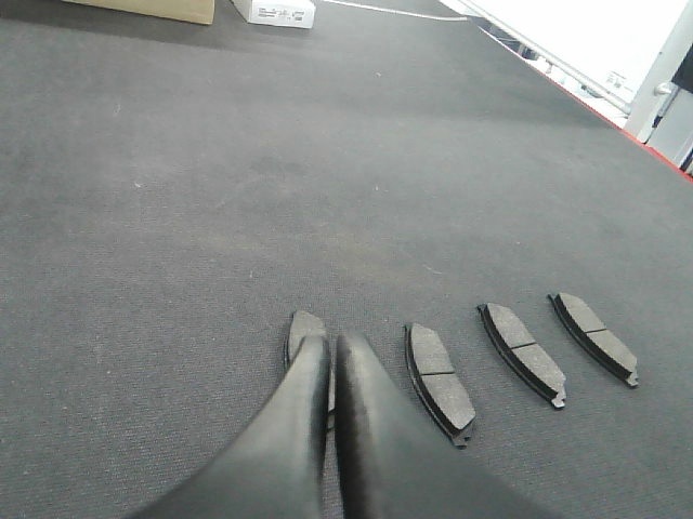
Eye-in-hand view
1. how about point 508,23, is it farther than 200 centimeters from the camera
No
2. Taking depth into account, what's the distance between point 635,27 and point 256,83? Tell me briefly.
I'd say 79.3 centimeters.
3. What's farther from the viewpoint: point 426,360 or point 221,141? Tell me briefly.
The more distant is point 221,141.
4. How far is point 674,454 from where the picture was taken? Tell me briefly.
I'd estimate 43.2 centimeters.
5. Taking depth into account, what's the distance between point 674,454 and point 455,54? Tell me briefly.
~99.4 centimeters
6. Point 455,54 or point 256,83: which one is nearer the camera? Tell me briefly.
I'd say point 256,83.
